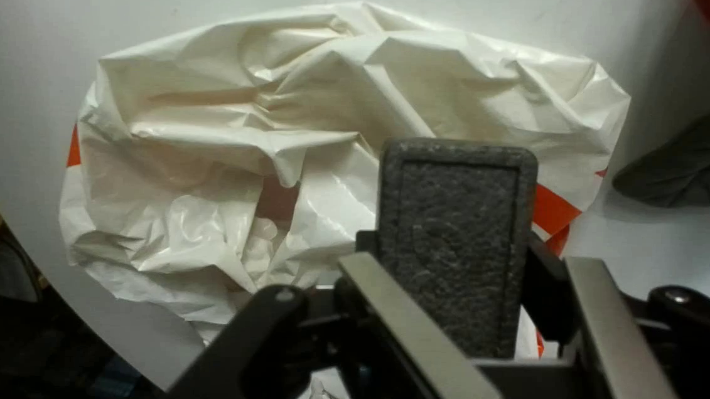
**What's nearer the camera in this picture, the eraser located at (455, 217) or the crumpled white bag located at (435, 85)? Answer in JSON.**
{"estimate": "eraser"}

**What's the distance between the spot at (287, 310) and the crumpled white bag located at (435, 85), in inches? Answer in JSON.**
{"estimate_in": 6.9}

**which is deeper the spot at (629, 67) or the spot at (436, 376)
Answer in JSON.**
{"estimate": "spot at (629, 67)"}

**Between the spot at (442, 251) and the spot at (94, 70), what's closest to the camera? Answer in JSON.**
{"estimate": "spot at (442, 251)"}

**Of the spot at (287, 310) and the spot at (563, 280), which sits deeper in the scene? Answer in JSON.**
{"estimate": "spot at (563, 280)"}

